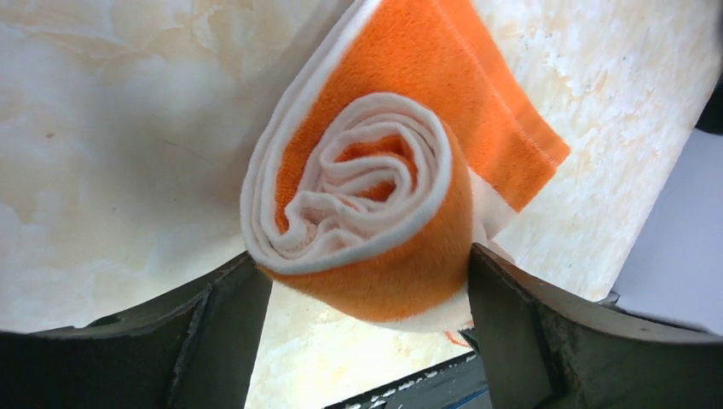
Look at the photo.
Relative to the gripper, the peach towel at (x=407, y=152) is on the right.
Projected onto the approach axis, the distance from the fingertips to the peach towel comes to thirteen millimetres.
